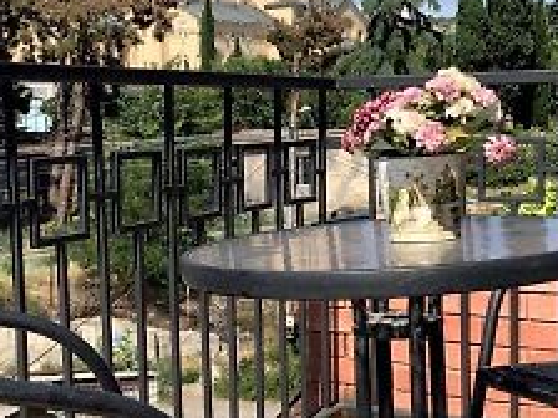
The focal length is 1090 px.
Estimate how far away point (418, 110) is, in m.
1.72
